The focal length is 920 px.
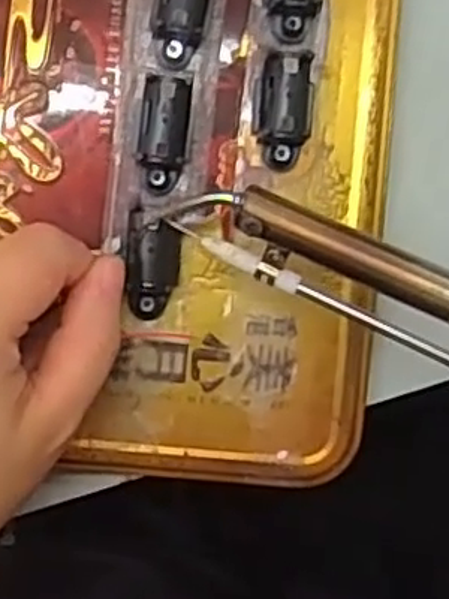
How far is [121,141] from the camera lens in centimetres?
28.1

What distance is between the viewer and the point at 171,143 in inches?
11.10

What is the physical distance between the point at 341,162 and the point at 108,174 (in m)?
0.073

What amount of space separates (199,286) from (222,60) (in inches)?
2.76

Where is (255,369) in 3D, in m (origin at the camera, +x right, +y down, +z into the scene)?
(0.009, 0.021, 0.287)

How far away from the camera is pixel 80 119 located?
0.280m

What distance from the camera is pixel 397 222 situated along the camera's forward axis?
11.93 inches

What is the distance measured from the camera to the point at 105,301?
10.02 inches

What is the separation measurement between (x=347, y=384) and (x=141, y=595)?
0.102 metres

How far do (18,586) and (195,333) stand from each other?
0.107 m

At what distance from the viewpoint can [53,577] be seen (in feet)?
1.040

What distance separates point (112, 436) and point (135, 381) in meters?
0.018

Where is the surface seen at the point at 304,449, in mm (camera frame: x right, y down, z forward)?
(24, 46, 291)

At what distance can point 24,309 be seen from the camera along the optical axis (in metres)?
0.232

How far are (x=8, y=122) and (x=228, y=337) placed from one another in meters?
0.095

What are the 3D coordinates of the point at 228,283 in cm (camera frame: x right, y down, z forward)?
(0.1, -0.5, 28.8)

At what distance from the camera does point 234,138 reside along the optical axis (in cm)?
28.4

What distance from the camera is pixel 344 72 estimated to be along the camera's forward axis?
0.944 ft
